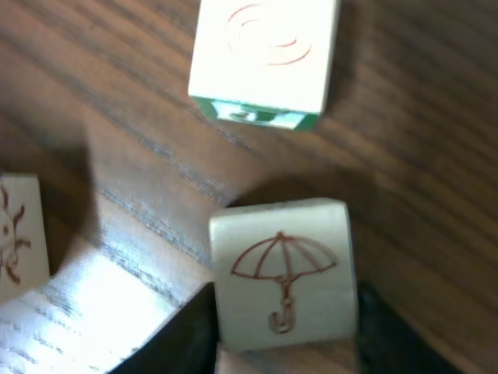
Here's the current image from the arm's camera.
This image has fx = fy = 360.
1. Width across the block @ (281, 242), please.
Looks like 3.2 cm.
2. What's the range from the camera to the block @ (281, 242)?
About 8.4 cm.
